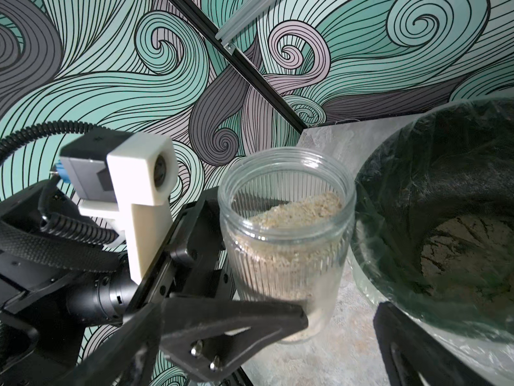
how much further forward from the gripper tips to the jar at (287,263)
0.020 m
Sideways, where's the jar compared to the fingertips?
0.011 m right
